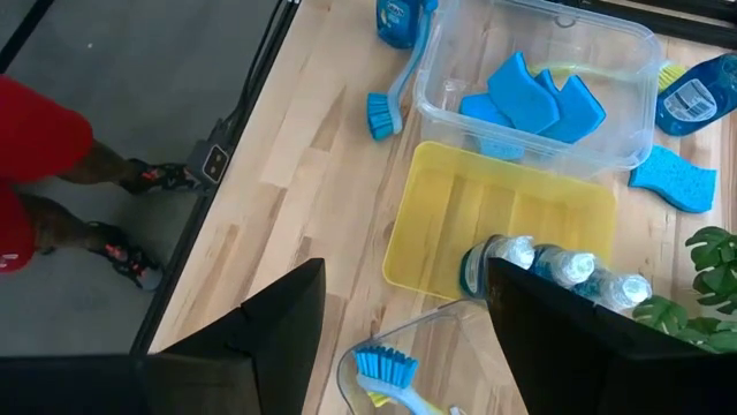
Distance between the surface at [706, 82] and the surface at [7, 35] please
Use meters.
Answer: It comes to 2.37 meters.
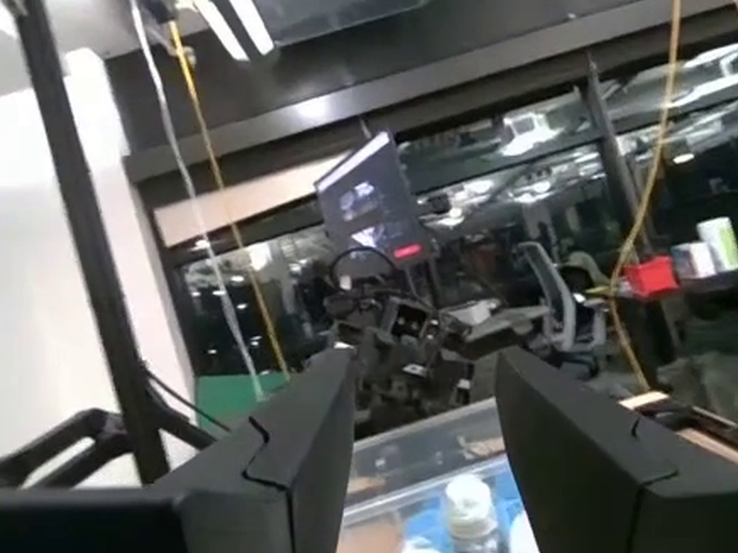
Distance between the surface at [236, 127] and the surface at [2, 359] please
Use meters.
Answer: It comes to 1.96 meters.
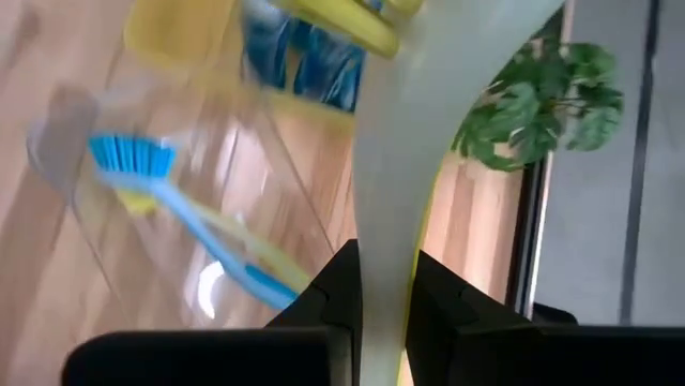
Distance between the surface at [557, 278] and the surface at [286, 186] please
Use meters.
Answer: It comes to 1.49 meters.
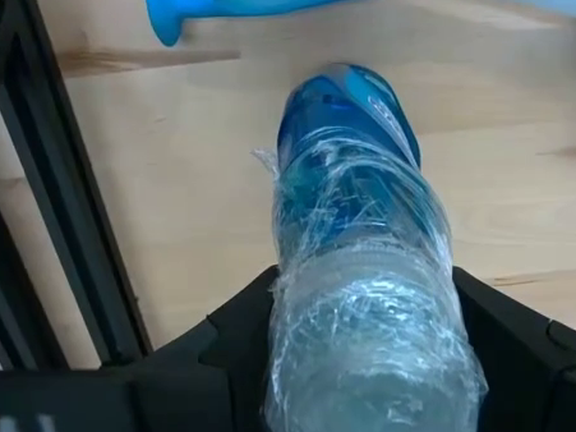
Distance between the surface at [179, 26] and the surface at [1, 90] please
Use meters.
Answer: It comes to 0.08 meters.
